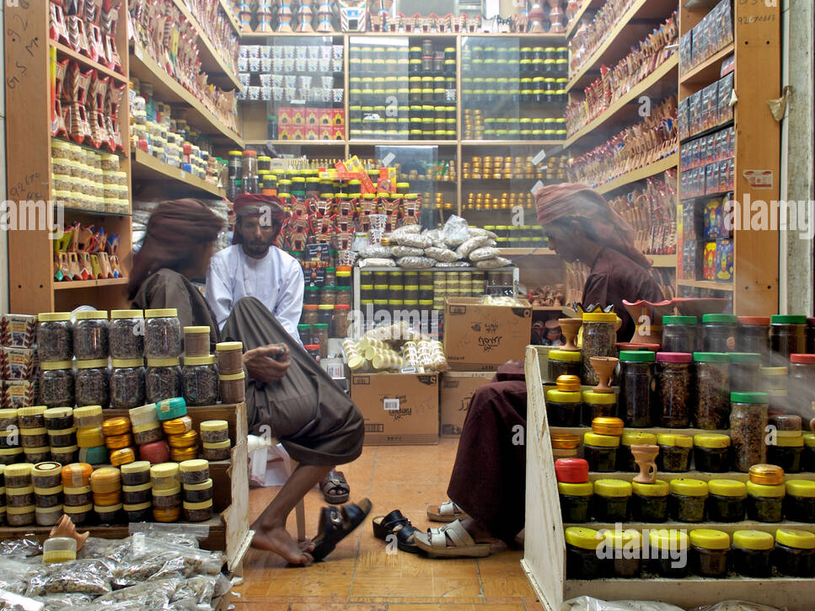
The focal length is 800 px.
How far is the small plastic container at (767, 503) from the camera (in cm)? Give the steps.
Edge pixels: (765, 485), (765, 522)
Real span ≈ 9.2 cm
Span in pixels = 522 - 485 = 37 px
Depth = focal length * real span / span in pixels = 800 * 9.2 / 37 = 198.9 cm
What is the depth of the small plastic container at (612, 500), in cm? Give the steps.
Edge pixels: (612, 478), (612, 522)
Real span ≈ 11.1 cm
Span in pixels = 522 - 478 = 44 px
Depth = focal length * real span / span in pixels = 800 * 11.1 / 44 = 201.8 cm
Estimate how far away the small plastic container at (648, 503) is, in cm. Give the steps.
Edge pixels: (656, 480), (656, 522)
Real span ≈ 10.6 cm
Span in pixels = 522 - 480 = 42 px
Depth = focal length * real span / span in pixels = 800 * 10.6 / 42 = 201.9 cm
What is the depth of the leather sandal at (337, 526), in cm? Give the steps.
Edge pixels: (310, 554), (369, 499)
Real span ≈ 31.9 cm
Span in pixels = sqrt((369 - 310)^2 + (554 - 499)^2) = 81 px
Depth = focal length * real span / span in pixels = 800 * 31.9 / 81 = 315.1 cm
